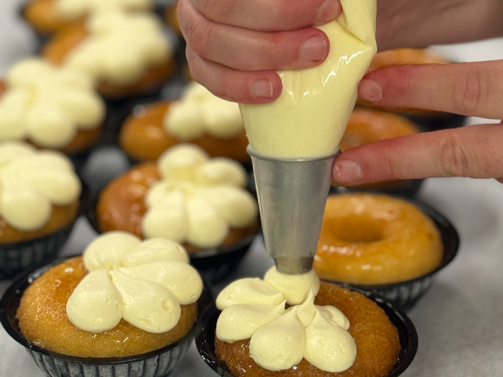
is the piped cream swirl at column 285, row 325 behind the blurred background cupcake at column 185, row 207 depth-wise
nope
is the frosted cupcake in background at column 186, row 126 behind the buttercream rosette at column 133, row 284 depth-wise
yep
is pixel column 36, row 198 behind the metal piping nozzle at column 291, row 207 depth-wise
yep
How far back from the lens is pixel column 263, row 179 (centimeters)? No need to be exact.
about 35 cm
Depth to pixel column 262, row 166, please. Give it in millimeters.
about 343 mm
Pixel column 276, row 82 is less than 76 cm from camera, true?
yep
